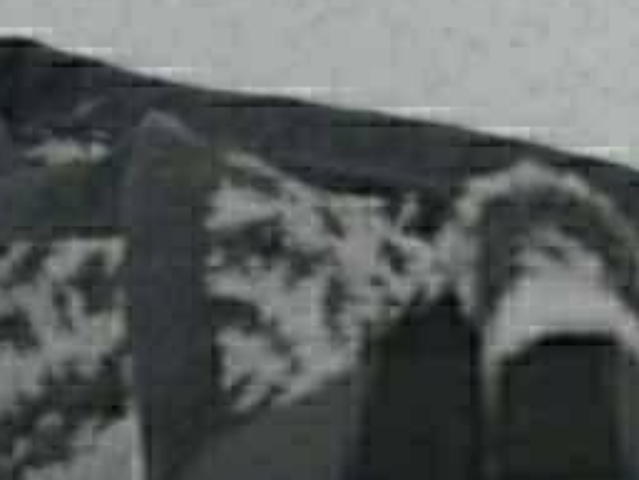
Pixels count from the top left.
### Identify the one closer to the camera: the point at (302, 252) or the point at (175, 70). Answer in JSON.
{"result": "point at (302, 252)"}

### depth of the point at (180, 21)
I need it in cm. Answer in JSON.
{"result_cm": 29.3}

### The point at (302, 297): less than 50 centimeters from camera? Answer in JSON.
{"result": true}

